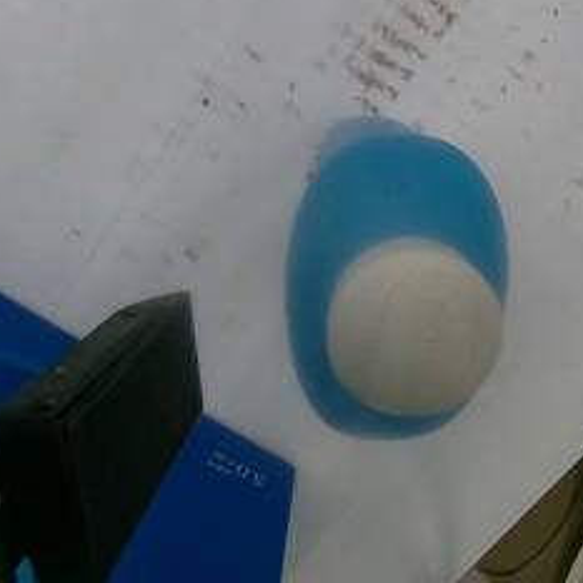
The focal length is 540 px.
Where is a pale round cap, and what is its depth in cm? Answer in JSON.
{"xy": [416, 311], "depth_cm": 9.0}
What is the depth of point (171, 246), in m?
0.28
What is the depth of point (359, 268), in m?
0.10
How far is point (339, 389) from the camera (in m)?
0.11
